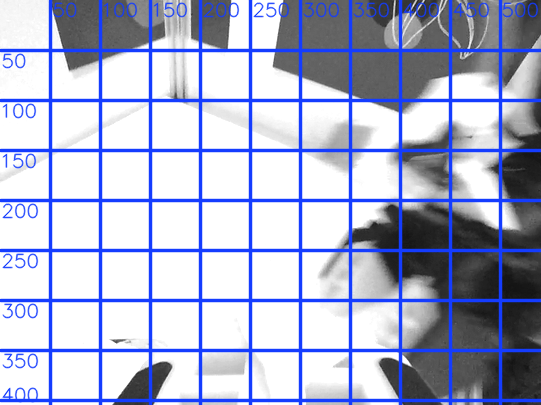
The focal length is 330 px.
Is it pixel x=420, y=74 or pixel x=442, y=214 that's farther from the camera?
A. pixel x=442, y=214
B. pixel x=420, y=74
B. pixel x=420, y=74
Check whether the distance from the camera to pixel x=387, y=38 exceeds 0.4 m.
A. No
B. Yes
B. Yes
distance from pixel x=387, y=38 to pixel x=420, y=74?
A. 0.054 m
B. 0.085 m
B. 0.085 m
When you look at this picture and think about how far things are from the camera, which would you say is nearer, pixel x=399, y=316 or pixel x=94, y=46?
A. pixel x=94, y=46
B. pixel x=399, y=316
B. pixel x=399, y=316
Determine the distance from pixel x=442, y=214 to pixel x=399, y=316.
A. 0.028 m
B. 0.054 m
B. 0.054 m
